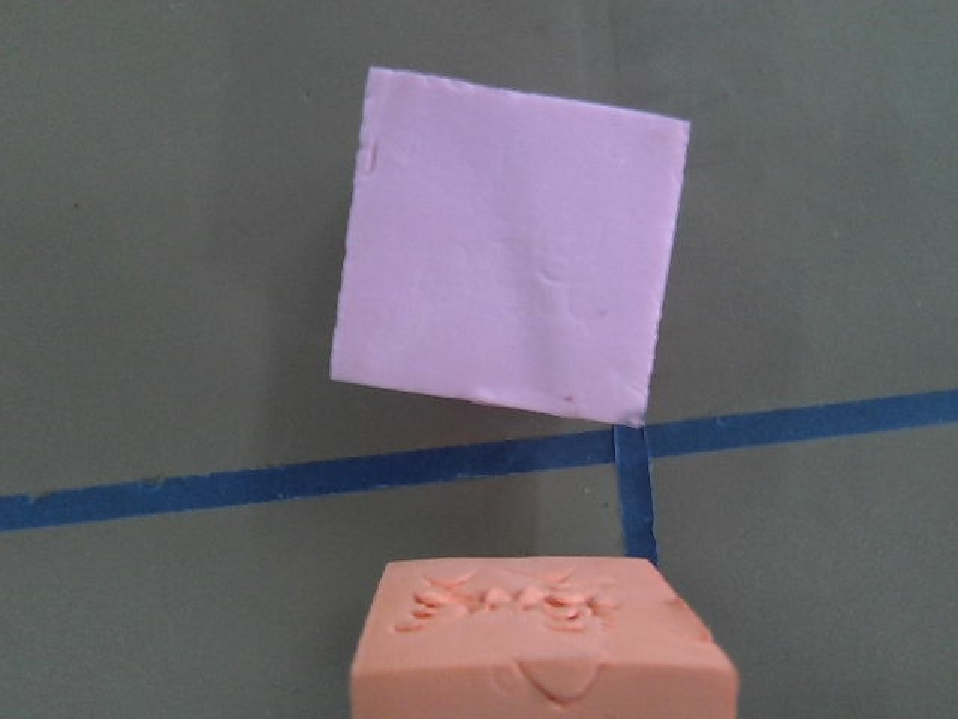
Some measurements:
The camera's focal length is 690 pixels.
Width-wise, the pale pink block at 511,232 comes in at 6.2 centimetres.
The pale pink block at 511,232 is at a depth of 13.3 centimetres.
